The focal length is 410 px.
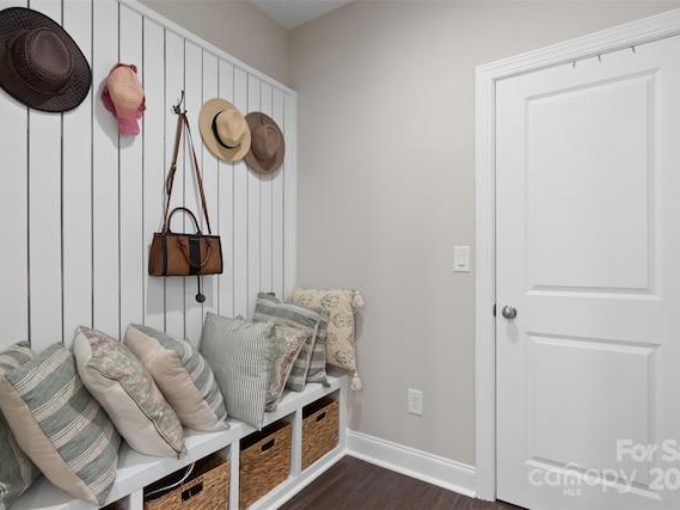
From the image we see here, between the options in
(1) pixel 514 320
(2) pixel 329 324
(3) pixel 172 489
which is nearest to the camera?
(3) pixel 172 489

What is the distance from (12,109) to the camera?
4.90ft

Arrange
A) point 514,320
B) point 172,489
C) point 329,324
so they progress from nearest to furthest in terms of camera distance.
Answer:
point 172,489
point 514,320
point 329,324

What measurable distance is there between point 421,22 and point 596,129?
1060 mm

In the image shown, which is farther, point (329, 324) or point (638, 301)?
point (329, 324)

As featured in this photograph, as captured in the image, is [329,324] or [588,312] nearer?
[588,312]

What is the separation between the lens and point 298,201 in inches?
105

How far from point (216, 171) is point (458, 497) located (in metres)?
2.01

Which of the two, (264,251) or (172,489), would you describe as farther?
(264,251)

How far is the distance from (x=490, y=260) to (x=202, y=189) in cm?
144

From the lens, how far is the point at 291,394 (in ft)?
6.74

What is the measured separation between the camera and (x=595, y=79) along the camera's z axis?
5.45 ft

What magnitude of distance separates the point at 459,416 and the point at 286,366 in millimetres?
895

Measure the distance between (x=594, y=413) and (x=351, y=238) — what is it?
1452 mm

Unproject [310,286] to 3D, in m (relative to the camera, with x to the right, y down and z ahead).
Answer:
(-0.18, 0.20, 2.58)

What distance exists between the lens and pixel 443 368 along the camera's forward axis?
6.75ft

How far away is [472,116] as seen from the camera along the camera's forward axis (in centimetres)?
196

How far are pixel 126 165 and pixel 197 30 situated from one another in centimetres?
85

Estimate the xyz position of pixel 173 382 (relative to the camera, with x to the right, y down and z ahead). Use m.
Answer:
(-0.61, 0.47, 1.53)

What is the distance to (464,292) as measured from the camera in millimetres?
1995

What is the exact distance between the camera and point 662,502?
5.09ft

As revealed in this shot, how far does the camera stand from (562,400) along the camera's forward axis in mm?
1747

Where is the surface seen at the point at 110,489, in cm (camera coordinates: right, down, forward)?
(-71, 73, 130)
